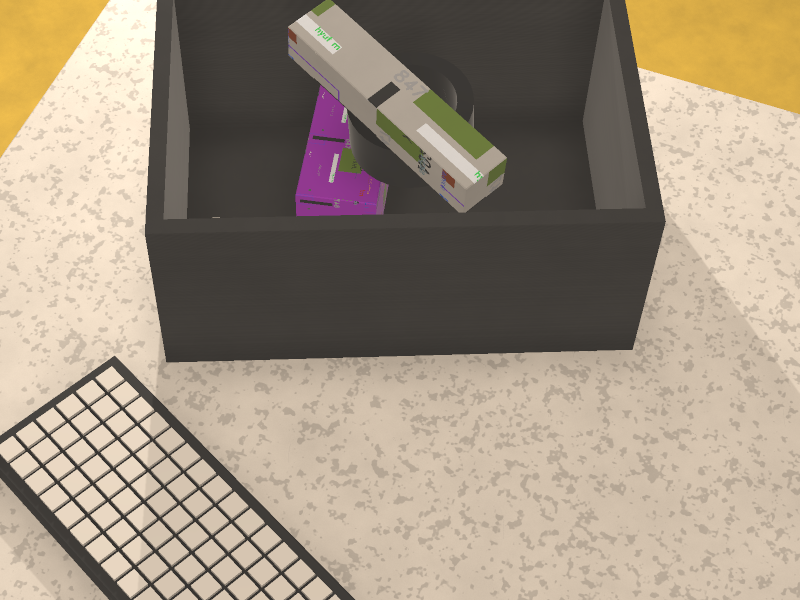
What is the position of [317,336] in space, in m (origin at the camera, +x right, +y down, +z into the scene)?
(-0.066, 0.029, 1.287)

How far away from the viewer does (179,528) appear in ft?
3.945

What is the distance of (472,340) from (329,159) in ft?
0.629

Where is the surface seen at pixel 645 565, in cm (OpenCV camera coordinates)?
(18.4, 19.9, 121.4)

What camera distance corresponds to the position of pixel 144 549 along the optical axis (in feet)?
3.910

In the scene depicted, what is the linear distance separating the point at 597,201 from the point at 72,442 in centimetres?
49.0

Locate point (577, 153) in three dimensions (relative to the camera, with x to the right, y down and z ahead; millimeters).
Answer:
(158, -131, 1443)

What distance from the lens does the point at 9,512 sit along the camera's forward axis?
1.225 meters

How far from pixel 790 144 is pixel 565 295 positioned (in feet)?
1.085

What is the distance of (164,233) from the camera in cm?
116.9

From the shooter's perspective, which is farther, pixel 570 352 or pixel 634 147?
pixel 570 352

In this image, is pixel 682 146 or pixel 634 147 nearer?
pixel 634 147

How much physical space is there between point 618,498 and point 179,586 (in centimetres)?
34.0

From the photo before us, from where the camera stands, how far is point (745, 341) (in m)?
1.334

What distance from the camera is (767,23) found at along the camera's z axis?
275.0 centimetres

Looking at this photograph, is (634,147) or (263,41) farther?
(263,41)

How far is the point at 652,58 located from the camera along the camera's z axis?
2.695 m

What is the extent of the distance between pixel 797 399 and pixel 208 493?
18.75 inches

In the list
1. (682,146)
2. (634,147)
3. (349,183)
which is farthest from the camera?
(682,146)

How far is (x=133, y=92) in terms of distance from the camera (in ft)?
4.840

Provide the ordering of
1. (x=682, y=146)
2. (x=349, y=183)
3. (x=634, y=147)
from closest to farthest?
(x=634, y=147)
(x=349, y=183)
(x=682, y=146)

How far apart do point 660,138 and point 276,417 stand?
447 millimetres

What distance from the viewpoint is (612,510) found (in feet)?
4.067
